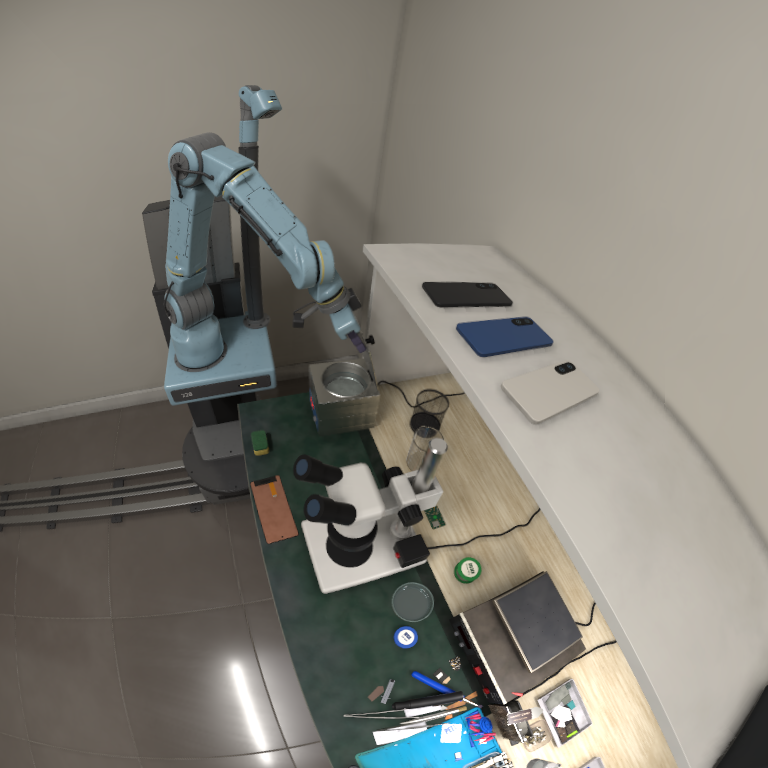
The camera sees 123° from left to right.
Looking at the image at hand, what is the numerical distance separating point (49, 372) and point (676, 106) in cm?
251.7

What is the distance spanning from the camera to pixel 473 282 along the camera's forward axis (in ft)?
2.078

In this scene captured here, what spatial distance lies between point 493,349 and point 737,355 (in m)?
0.390

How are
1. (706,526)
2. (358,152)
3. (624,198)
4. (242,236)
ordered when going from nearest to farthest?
(706,526) → (624,198) → (242,236) → (358,152)

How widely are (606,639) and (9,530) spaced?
96.45 inches

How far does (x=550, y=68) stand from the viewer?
1.600 ft

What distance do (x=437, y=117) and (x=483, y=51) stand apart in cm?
29.4

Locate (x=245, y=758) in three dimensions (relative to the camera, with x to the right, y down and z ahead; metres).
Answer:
(-0.483, 1.306, 0.679)

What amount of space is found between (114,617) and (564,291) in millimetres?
1874

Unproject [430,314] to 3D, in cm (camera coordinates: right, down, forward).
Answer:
(7.2, -10.8, 54.3)

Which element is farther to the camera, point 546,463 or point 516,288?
point 516,288

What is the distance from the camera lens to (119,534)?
1194 millimetres

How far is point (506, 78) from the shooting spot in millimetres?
607

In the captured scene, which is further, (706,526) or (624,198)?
(624,198)

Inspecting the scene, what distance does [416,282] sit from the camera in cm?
61.5

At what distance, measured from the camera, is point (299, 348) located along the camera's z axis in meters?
1.922

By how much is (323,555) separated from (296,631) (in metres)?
0.162

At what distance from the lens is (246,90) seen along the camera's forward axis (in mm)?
590

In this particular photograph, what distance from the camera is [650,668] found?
0.629ft

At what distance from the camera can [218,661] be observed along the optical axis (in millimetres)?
941

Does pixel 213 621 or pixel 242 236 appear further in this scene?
pixel 213 621

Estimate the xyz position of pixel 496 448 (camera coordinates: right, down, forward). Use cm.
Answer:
(29.9, 17.1, 90.8)

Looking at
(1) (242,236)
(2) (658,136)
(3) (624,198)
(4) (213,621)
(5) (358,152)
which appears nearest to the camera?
(2) (658,136)
